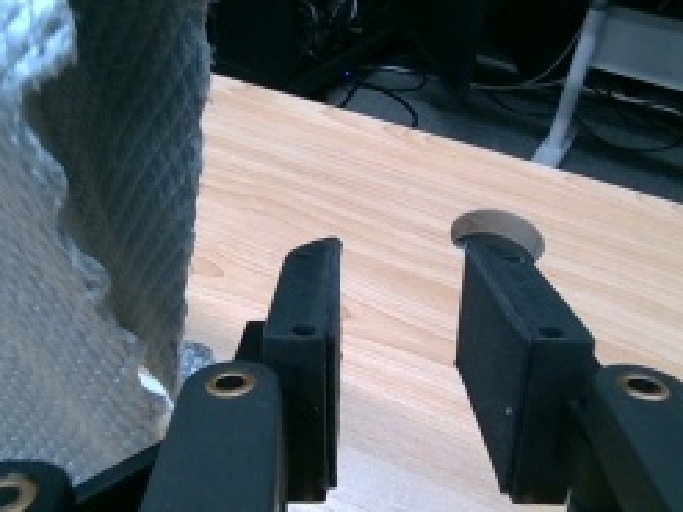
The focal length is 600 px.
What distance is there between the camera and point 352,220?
1.078ft

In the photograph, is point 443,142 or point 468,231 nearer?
point 468,231

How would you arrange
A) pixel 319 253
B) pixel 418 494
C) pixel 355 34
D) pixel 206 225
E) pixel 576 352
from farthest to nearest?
1. pixel 355 34
2. pixel 206 225
3. pixel 418 494
4. pixel 319 253
5. pixel 576 352

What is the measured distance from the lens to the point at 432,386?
247mm

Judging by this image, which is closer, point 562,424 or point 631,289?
point 562,424

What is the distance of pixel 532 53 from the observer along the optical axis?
1840 millimetres

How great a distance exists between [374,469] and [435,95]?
1.74 m

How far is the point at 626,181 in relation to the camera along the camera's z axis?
1525 millimetres

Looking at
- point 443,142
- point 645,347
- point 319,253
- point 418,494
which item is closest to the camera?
point 319,253

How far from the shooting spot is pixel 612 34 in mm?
1375

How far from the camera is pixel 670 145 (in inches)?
65.17

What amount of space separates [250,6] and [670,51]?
983 millimetres

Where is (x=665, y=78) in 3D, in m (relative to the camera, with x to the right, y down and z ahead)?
(0.746, -0.408, 1.373)

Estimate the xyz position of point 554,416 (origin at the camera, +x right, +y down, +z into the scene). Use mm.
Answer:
(28, 21, 77)

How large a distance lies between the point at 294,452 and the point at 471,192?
29.3 centimetres

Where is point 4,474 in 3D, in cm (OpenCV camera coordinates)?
(-3.3, 2.1, 5.8)

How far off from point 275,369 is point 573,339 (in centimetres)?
3.8

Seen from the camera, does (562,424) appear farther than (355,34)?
No

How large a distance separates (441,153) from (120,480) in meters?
0.34

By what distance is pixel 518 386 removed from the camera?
77 millimetres

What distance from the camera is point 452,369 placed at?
25.4cm

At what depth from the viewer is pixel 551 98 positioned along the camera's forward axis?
1843 millimetres

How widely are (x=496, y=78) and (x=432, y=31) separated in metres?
0.34
